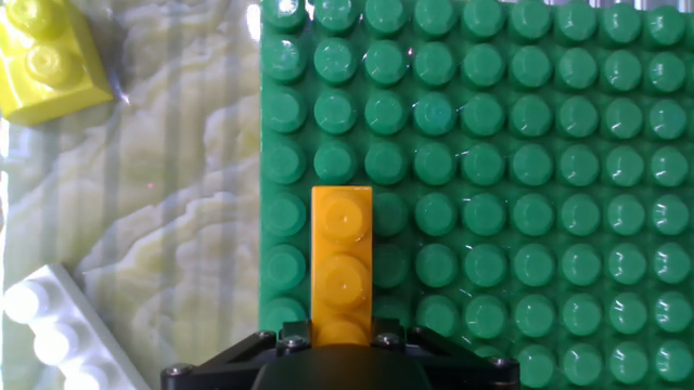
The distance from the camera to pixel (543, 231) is 24.6 centimetres.
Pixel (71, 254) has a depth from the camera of 33.5 centimetres.
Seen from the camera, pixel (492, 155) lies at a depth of 24.5 centimetres.
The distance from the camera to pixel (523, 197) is 24.7 centimetres.
